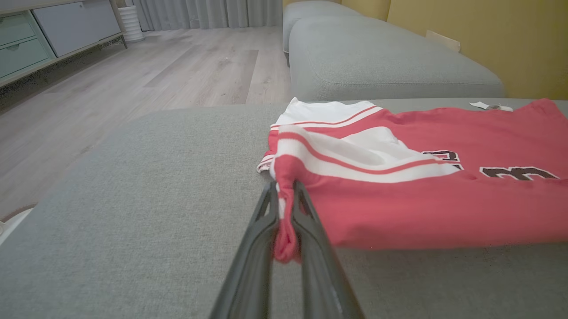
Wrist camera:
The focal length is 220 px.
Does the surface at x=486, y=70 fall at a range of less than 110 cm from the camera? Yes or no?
yes
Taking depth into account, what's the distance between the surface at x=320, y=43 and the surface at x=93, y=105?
136.2 cm
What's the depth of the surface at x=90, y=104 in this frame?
127.1 cm
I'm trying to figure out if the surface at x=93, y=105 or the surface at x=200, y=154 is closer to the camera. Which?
the surface at x=200, y=154
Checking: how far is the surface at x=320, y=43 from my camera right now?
78.9 cm
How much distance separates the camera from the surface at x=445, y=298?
14.0 cm
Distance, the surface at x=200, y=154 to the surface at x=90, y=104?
151.7 cm
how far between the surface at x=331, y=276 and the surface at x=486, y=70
85.1 cm
